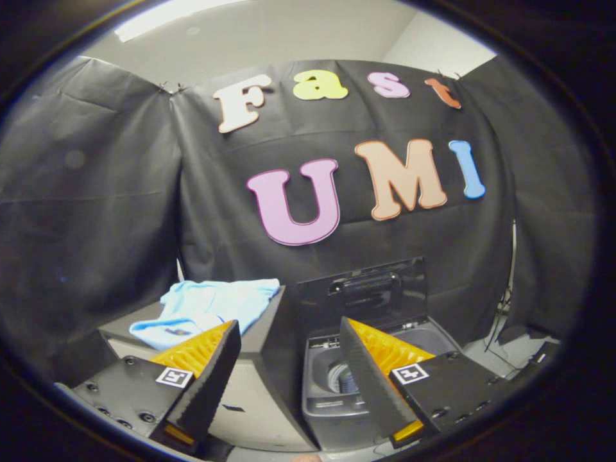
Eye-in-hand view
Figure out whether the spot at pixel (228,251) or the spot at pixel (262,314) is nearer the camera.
The spot at pixel (262,314)
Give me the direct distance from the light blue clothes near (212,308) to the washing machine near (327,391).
About 32 centimetres
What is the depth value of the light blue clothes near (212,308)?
About 35 centimetres
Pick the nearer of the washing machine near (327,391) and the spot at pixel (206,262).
The washing machine near (327,391)
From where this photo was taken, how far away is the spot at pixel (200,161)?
About 70 centimetres
